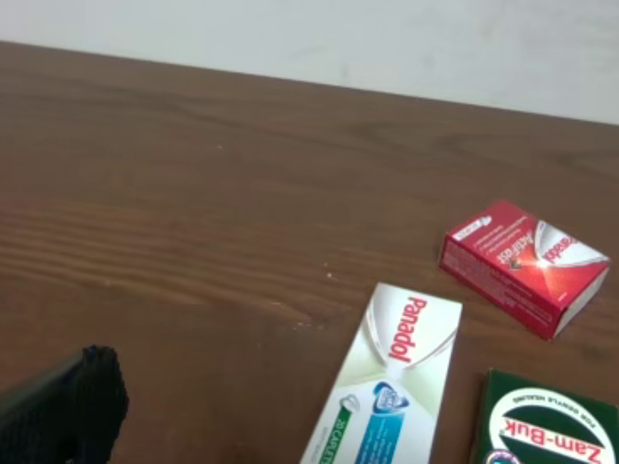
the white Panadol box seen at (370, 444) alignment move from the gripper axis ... 0.1 centimeters right; 13.1 centimeters down
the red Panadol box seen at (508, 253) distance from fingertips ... 26.7 centimeters
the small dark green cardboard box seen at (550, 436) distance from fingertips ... 19.1 centimeters
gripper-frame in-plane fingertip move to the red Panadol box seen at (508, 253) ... 8.9 centimeters right; 12.3 centimeters down
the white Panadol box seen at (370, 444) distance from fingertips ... 15.7 centimeters
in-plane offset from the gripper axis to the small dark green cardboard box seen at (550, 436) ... 8.3 centimeters right; 14.1 centimeters down
